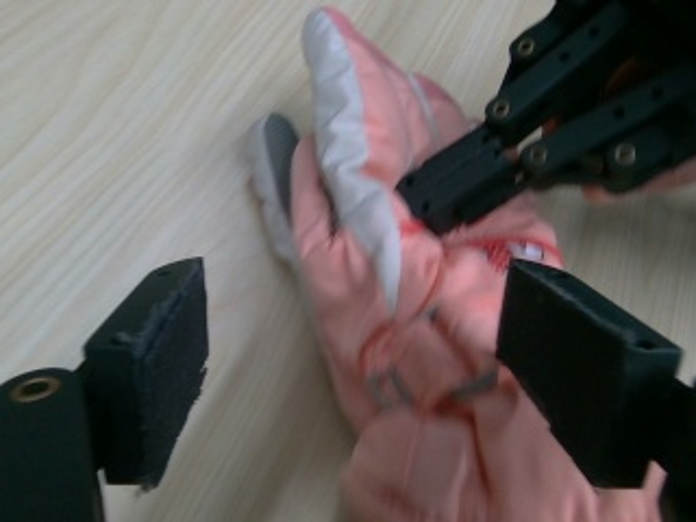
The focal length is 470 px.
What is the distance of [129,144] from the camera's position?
209 mm

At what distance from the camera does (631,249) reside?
0.856 ft

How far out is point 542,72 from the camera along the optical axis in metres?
0.156

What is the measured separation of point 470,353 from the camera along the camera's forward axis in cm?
13.2

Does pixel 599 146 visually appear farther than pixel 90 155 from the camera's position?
No

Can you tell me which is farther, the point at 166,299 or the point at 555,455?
the point at 555,455

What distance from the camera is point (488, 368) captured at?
11.9 cm

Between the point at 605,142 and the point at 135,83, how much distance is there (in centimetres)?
20.5

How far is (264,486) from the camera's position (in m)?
0.163

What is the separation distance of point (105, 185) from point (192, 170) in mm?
38

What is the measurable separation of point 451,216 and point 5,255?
0.168 m

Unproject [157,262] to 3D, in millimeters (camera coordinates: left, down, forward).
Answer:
(78, 0, 188)

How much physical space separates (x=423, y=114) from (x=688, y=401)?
0.137 meters

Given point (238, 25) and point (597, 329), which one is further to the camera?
point (238, 25)

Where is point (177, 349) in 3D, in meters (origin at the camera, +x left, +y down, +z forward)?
(0.029, 0.015, 0.079)

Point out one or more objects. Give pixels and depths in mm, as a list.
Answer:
- glove (396, 327): 141 mm

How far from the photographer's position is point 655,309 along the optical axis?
0.246 meters

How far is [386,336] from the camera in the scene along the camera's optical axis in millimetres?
143
